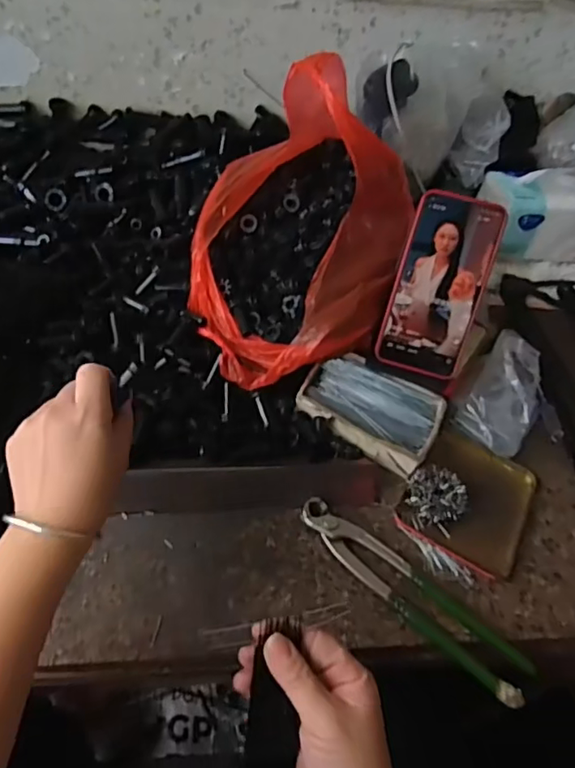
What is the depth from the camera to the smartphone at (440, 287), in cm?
51.9
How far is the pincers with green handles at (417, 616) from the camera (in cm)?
44.4
